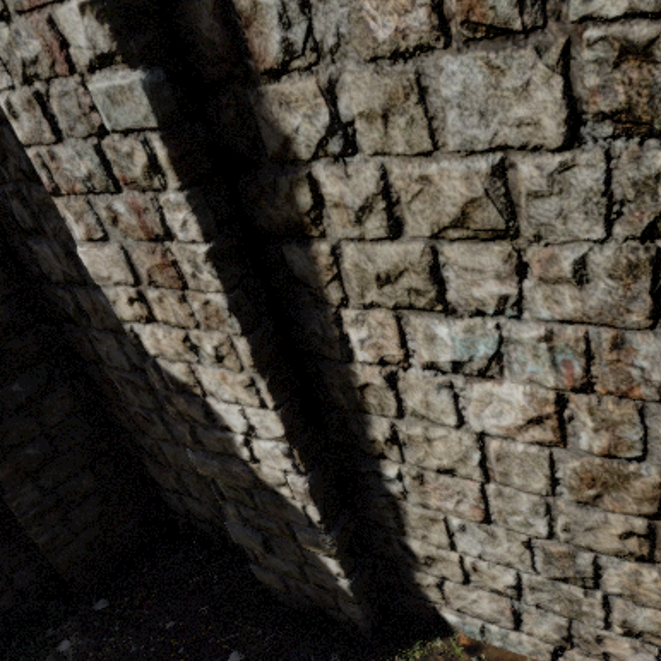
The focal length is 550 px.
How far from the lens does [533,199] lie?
264 cm

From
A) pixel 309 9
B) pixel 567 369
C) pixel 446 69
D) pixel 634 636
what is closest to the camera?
pixel 446 69

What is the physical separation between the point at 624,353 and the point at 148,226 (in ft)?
9.63

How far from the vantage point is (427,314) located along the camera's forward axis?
3.34m

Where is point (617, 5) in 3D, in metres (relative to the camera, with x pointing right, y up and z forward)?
(1.12, 1.26, 2.08)

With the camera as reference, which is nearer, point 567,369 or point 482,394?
point 567,369

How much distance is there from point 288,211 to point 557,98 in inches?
66.7

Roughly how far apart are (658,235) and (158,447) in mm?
5461

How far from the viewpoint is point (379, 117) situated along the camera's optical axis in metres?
2.83

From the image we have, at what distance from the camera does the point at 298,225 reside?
3485 millimetres

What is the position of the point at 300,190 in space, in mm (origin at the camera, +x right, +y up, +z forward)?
(-163, 832, 3334)

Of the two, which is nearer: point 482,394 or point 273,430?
point 482,394

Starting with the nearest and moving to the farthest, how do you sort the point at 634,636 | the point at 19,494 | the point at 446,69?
the point at 446,69 → the point at 634,636 → the point at 19,494

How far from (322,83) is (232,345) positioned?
1.79 metres

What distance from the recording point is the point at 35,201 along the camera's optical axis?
15.8 feet

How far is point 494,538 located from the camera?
4.20m

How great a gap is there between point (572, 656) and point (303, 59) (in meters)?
5.07

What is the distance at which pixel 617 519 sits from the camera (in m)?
3.45

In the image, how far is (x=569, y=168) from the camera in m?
2.47

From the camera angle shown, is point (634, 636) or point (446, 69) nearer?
point (446, 69)

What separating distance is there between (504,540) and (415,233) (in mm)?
2586

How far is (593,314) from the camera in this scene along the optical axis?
2.79 meters

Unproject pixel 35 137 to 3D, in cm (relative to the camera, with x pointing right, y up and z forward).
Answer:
(-186, 122, 369)
